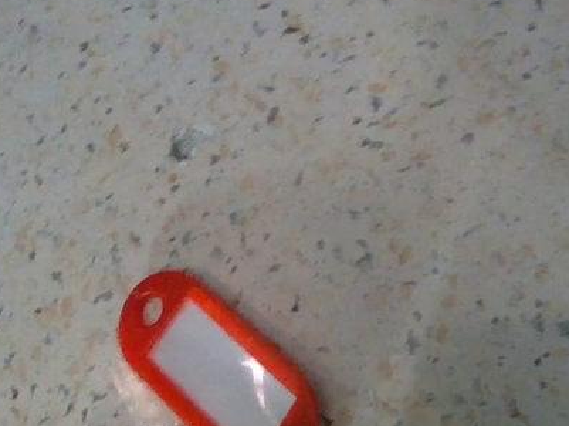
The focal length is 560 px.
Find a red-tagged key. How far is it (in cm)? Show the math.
Pixel: (227, 381)
Edges: (178, 414), (261, 335)
Size in the image = √((261 − 178)² + (414 − 335)²) = 115 px
Physical size ≈ 2.2 cm
Depth = focal length × physical size / size in the image = 560 × 2.2 / 115 = 10.7 cm
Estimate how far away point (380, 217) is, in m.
0.102
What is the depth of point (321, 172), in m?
0.107
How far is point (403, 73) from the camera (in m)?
0.106
